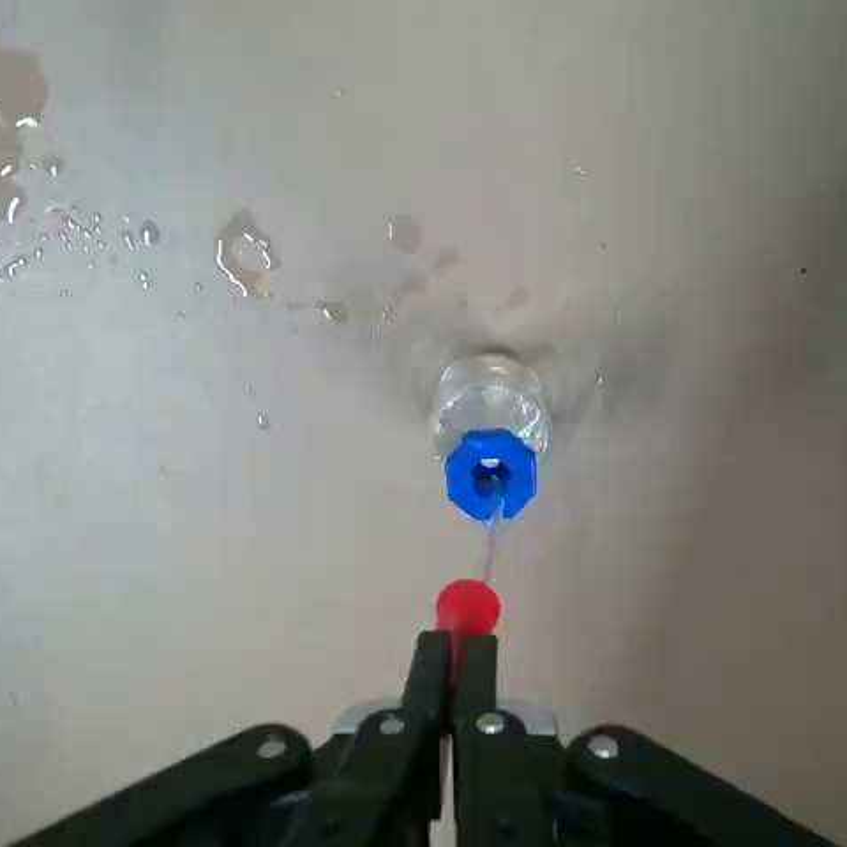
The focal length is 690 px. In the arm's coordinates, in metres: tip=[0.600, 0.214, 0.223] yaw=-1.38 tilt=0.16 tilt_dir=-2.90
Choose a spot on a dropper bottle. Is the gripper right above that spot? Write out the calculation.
Dropper bottle: at (487, 433)
Where the gripper would land: (473, 490)
Offset right in the picture ≈ 0.006 m
Offset up in the picture ≈ 0.021 m
Picture right, in the arm's axes = (cos(yaw), sin(yaw)) = (cos(-1.38), sin(-1.38)) = (0.190, -0.982)
Picture up, in the arm's axes = (-sin(yaw), cos(yaw)) = (0.982, 0.190)
Move = offset right · picture right + offset up · picture up = 0.006 · (0.190, -0.982) + 0.021 · (0.982, 0.190) = (0.022, -0.002) m
Goal = tip + move = (0.600, 0.214) + (0.022, -0.002) = (0.622, 0.212) m
Length of the move = √(0.022² + (-0.002)²) = 0.022 m
Lined up (within 0.02 m)? 0.022 ≥ 0.02, so no
